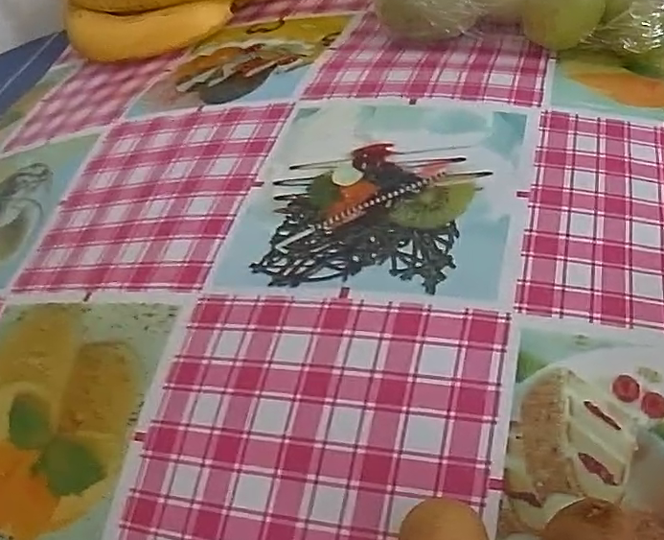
[request] Is the spot at column 229, row 183 or is the spot at column 296, row 394 the farther one from the camera?
[reply] the spot at column 229, row 183
[request] Is the spot at column 122, row 482 or is the spot at column 230, row 239 the farther one from the camera?
[reply] the spot at column 230, row 239
[request] Is the spot at column 285, row 171 or is the spot at column 398, row 423 the farther one from the camera?
[reply] the spot at column 285, row 171
[request] Need depth of the spot at column 547, row 314 from the camera.
[reply] 0.192 m
[request] Estimate the distance that separates the spot at column 547, row 314 and the spot at column 398, row 423.
[reply] 0.064 m
[request] what is distance between the spot at column 285, row 171 and the spot at column 122, row 482
[reply] 0.151 m
